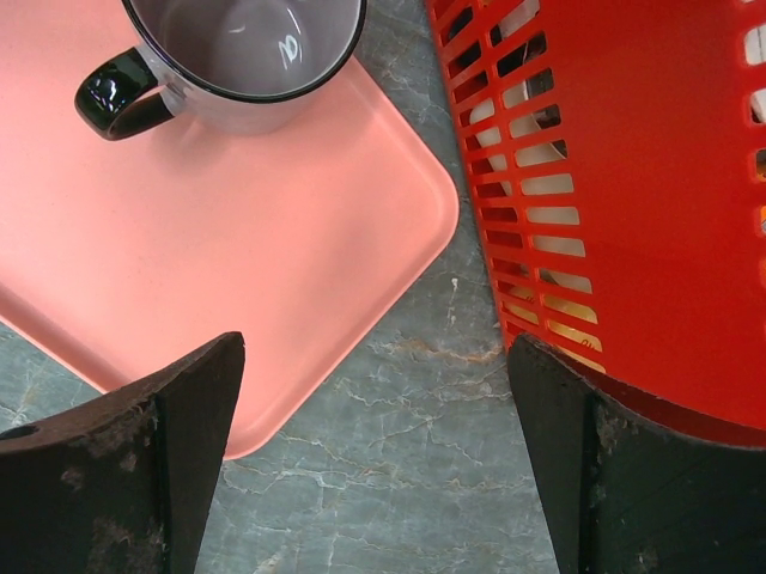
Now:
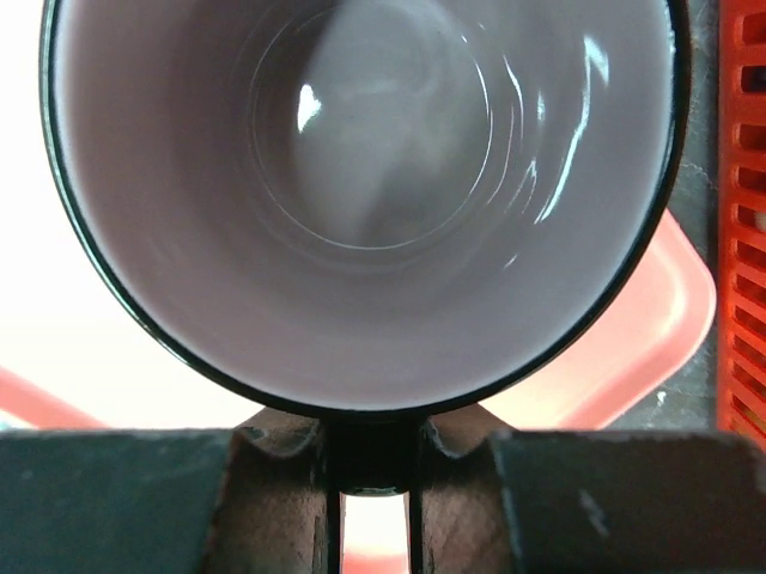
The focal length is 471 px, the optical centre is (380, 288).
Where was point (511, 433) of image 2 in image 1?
on the gripper
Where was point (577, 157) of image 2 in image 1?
out of view
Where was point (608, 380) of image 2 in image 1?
[411, 259]
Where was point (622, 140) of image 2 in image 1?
out of view
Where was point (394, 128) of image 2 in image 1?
[242, 36]
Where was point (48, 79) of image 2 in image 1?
out of view
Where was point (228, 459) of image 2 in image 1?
on the gripper
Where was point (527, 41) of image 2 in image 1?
out of view
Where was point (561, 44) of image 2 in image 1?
out of view
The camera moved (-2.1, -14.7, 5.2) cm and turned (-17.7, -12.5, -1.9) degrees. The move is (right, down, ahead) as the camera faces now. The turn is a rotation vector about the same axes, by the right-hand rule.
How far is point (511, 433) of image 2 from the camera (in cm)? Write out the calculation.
In image 1: it moves with the camera, so can't triangulate
Estimated depth ~ 3.4 cm
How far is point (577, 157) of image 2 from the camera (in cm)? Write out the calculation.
In image 1: out of view, so can't triangulate
Estimated depth ~ 9.6 cm
